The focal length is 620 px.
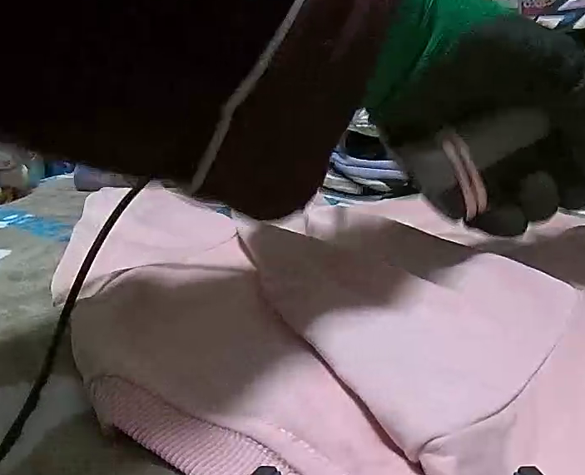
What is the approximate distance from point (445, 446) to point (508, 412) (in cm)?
3.1

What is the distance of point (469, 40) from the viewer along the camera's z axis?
0.223 m

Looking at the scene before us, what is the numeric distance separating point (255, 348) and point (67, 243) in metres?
0.246

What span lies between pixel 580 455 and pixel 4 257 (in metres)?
0.372

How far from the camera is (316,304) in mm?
239

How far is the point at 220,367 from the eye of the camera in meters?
0.210

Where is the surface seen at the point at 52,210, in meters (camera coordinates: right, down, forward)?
(-0.221, -0.031, 0.543)

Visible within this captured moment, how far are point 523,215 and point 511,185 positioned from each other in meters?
0.016

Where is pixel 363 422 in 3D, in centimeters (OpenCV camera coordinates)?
(2.1, 5.5, 17.9)

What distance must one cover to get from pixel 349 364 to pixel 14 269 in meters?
0.253

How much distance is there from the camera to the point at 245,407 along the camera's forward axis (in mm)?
186

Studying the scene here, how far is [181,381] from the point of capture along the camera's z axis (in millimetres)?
203

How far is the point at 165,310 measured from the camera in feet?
0.834

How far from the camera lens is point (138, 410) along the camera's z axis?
0.189 m

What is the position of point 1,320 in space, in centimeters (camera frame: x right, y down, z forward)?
(-14.6, 3.6, 28.4)

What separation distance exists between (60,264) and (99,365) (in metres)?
0.156

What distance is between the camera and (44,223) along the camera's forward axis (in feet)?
1.589

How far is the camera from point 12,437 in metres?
0.191
